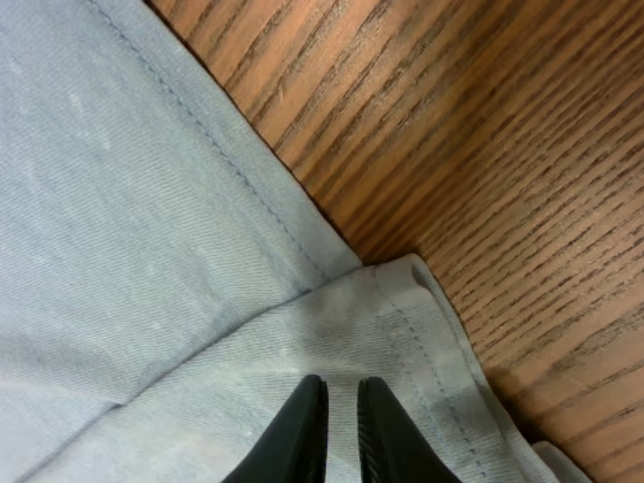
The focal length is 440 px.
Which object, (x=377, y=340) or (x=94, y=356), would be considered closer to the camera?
(x=377, y=340)

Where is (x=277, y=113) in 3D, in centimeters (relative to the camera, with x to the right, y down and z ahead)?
(-1.0, -2.9, 9.7)

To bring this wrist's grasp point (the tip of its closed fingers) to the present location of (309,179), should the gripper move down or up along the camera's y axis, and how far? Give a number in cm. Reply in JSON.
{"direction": "up", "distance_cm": 4.9}

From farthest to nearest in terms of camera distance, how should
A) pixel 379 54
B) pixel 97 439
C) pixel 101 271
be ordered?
pixel 97 439 > pixel 101 271 > pixel 379 54

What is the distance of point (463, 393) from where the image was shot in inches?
4.70

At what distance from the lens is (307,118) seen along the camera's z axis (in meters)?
0.096

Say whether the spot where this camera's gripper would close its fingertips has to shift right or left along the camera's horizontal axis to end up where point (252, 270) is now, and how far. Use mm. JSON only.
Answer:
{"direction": "left", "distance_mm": 22}

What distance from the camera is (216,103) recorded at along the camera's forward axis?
0.326 ft

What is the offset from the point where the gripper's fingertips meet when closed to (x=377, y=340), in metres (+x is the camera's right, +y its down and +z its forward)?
(0.011, -0.008, 0.023)

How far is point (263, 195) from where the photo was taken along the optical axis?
107 millimetres

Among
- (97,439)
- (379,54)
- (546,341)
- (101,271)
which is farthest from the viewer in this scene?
(97,439)

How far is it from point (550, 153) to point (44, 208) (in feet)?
0.428

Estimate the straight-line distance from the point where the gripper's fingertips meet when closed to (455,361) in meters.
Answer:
0.038

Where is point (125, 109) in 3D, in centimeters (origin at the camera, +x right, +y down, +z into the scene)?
(-4.6, -3.1, 10.4)

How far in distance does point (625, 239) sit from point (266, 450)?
0.086 meters

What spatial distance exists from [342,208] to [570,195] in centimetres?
5.0

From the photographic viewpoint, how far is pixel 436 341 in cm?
11.4

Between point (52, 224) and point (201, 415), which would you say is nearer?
point (52, 224)

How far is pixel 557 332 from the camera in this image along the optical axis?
0.106 m

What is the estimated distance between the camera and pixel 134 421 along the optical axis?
16.1 centimetres

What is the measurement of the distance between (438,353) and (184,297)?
0.073m

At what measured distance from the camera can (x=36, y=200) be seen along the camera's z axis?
0.124 m

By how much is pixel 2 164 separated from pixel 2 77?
2.5cm

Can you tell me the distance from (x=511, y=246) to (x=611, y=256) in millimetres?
22

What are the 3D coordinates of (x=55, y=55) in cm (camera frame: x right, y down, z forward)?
(-6.1, -4.3, 10.2)

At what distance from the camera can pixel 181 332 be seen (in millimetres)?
134
